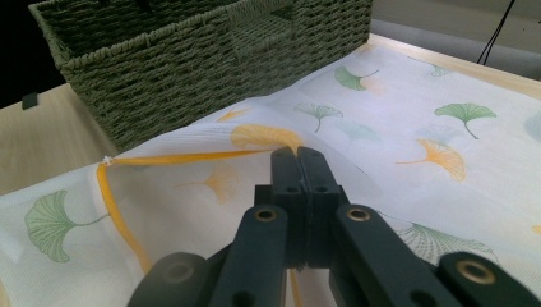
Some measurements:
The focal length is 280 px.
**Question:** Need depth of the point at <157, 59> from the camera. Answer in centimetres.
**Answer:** 25.0

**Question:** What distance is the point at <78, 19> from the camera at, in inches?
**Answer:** 15.8

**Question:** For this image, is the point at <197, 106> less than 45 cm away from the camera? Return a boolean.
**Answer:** True

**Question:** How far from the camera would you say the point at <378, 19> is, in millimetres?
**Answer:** 1456

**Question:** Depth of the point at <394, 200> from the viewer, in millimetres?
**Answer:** 231

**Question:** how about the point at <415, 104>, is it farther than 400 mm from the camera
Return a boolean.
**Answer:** False

